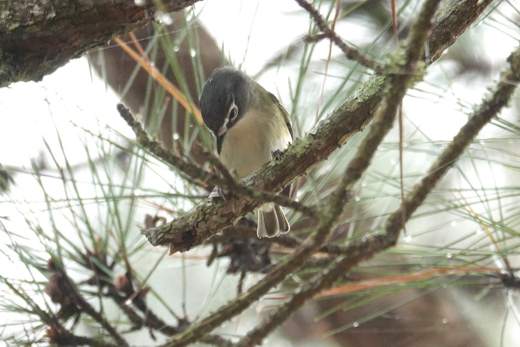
Give me the depth of the bird at (247, 132). (Unit: mm) Just the number. 482
Distance of the surface at (283, 125) from the lens, in mm? Just the number. 498
Is the surface at (148, 10) at a shallower depth than the surface at (79, 265)? yes
What distance separates the surface at (104, 30) from the camera, in mm? Just the number. 349
What is the Euclidean distance between the surface at (79, 265) and the bird at (247, 132), in mm? Just the number. 125
